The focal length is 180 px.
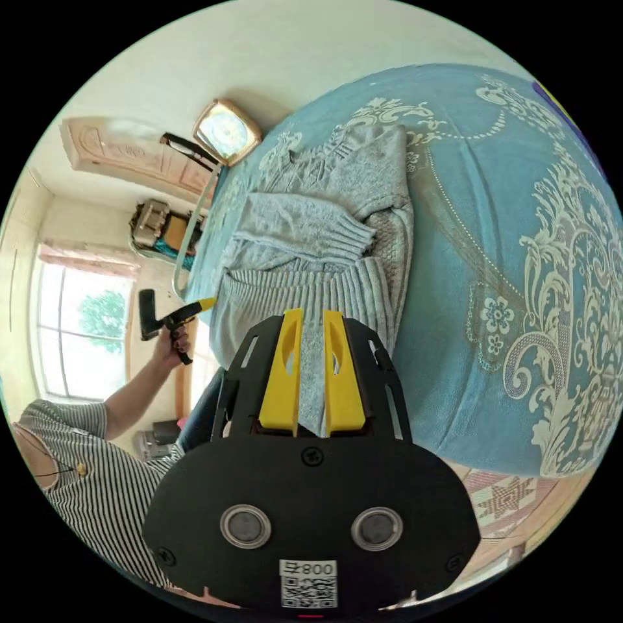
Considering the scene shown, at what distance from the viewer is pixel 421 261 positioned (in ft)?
0.582

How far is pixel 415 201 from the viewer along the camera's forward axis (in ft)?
0.610

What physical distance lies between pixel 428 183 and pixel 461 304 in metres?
0.167

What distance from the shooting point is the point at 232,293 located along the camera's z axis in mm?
411

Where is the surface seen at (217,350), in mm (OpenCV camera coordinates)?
(-240, 85, 413)

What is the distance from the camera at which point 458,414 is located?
125mm

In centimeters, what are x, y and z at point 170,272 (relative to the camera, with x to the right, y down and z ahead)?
(-217.0, -65.6, 221.0)

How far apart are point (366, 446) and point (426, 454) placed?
2.2 centimetres

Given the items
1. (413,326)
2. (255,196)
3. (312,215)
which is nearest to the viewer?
(413,326)

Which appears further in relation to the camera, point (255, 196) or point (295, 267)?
point (255, 196)

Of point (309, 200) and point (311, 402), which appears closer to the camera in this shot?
point (311, 402)

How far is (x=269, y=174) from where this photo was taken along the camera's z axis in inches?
17.09

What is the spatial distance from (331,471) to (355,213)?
10.26 inches

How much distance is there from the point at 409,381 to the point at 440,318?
7.2 centimetres

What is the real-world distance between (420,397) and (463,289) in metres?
0.118

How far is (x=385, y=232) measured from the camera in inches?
7.61

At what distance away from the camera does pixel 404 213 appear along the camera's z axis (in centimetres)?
17.9

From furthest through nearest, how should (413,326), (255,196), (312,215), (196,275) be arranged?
(196,275) → (255,196) → (312,215) → (413,326)

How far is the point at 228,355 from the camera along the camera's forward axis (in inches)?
14.86

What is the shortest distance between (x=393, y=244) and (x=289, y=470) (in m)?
0.217

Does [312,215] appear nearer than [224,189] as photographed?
Yes

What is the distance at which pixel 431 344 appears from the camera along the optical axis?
0.522 ft

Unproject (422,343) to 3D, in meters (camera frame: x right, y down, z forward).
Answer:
(0.113, 0.028, 0.165)
